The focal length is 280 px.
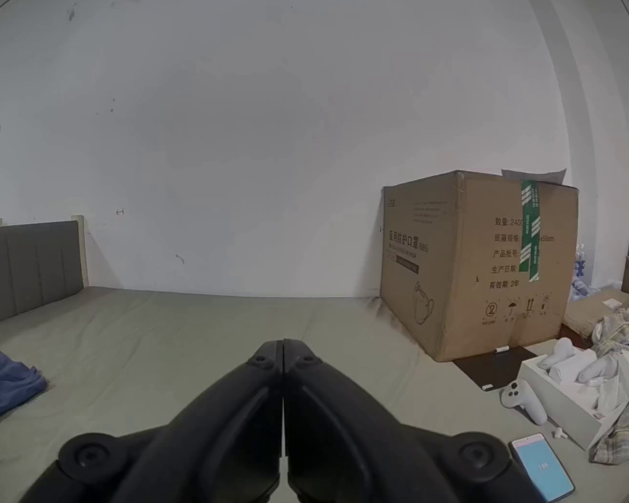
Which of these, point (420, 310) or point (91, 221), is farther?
point (91, 221)

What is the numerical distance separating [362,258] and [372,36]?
1.10 meters

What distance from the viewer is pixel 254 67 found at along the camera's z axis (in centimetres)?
107.1

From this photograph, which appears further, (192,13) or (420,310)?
(192,13)

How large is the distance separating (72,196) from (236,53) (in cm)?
115.9

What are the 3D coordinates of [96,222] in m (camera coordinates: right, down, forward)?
(-1.121, -0.130, 1.112)

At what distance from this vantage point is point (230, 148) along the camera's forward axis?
112.5 cm

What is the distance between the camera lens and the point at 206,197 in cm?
114.9

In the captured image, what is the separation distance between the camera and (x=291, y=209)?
1187 millimetres

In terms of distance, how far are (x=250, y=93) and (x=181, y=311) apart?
99.4cm

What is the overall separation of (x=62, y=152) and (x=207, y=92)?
3.076 ft

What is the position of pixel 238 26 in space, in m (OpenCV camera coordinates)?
(-0.349, -1.120, 1.027)

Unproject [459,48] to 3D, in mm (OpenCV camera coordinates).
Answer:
(836, -1067, 1098)

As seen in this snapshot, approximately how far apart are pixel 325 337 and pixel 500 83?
1609mm

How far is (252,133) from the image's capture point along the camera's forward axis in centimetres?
112.2

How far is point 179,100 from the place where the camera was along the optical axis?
1.07m

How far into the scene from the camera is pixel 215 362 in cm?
63.9

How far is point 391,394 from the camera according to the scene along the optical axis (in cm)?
54.7

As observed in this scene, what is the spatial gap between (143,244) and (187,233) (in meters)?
0.25

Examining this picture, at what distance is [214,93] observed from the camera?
1.08 meters
